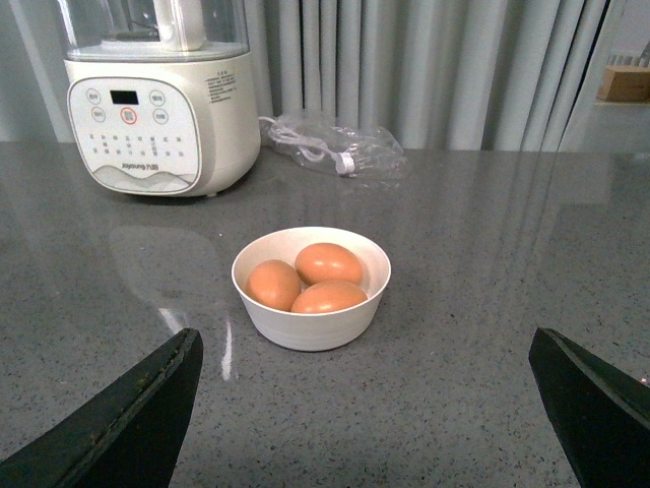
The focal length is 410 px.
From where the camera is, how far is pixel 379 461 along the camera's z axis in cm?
21.9

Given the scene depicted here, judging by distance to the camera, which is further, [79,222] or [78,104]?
[79,222]

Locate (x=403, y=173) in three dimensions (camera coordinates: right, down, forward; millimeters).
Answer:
(116, -113, 604)

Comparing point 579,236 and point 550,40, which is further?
point 550,40

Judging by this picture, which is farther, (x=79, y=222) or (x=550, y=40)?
(x=550, y=40)

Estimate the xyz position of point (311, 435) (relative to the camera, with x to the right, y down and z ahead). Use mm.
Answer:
(-9, 108, 232)

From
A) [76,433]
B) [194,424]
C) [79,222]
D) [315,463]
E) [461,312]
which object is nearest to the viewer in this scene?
[76,433]

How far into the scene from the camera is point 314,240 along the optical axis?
1.147 feet

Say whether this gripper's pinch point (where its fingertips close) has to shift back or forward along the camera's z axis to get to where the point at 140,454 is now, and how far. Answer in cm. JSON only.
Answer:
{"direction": "back", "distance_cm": 2.5}

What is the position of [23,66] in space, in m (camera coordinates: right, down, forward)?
(-0.530, -0.320, 0.703)

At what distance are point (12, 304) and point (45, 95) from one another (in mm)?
541

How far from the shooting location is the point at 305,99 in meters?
0.681

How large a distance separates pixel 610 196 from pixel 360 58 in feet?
1.369

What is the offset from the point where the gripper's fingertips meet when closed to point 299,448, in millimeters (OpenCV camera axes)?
(-23, 90, 125)

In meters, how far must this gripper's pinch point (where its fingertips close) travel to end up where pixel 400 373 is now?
0.187

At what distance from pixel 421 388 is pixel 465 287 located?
5.04 inches

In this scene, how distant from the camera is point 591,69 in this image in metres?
0.641

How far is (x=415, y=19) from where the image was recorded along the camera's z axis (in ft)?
2.030

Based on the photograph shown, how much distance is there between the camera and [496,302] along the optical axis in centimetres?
33.9

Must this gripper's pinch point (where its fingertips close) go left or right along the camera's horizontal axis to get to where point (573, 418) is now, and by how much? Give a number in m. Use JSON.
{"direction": "right", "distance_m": 0.045}

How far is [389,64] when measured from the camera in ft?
2.173

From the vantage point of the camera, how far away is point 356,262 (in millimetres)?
328

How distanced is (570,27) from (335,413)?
67.0 centimetres

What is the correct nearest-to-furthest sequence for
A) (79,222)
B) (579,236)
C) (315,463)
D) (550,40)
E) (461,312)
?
(315,463), (461,312), (579,236), (79,222), (550,40)

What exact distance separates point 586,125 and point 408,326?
0.606 m

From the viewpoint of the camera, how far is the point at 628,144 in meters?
0.711

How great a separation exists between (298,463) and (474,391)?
12.1 cm
